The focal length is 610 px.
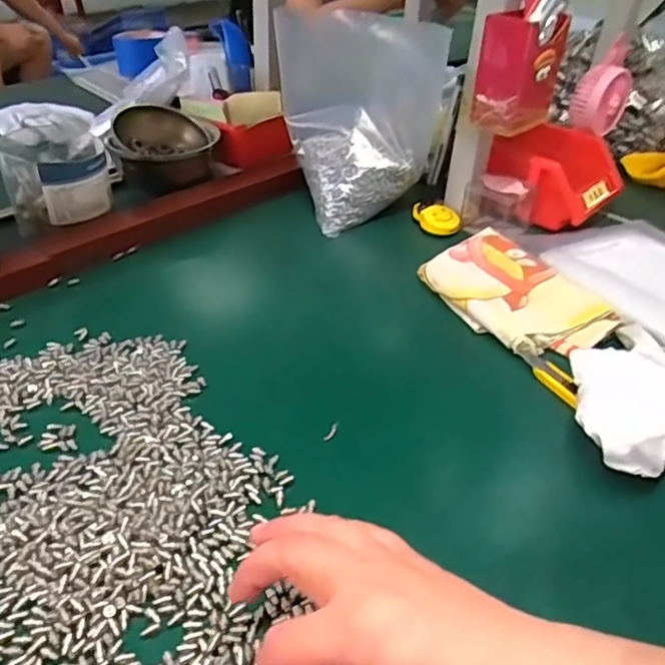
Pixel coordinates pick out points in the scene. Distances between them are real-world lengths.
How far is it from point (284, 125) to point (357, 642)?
58.4cm

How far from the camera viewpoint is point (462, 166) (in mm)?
662

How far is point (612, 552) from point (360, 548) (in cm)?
19.7

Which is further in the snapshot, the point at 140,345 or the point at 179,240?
the point at 179,240

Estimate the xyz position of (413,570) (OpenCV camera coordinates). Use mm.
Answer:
(35, 103, 266)

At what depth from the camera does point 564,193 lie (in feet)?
2.126

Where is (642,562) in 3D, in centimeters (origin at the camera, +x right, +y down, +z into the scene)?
(18.9, 14.0, 37.4)

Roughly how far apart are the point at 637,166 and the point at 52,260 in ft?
2.531

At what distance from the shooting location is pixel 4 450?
407 millimetres

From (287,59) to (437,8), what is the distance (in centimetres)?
84.2

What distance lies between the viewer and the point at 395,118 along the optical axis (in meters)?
0.645

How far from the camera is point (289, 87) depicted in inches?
27.88

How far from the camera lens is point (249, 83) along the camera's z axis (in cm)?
83.5

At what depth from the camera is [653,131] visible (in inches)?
33.18

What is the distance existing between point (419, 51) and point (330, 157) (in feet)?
0.461

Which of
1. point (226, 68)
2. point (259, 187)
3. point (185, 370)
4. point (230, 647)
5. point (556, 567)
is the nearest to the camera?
point (230, 647)

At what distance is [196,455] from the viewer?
0.408m

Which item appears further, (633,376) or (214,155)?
(214,155)

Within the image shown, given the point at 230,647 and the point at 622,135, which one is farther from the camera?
the point at 622,135

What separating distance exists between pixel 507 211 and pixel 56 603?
532 mm

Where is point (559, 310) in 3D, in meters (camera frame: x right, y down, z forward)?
(0.197, -0.019, 0.531)

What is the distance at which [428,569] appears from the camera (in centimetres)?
26.8

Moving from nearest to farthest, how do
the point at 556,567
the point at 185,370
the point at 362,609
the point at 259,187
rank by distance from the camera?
the point at 362,609 < the point at 556,567 < the point at 185,370 < the point at 259,187
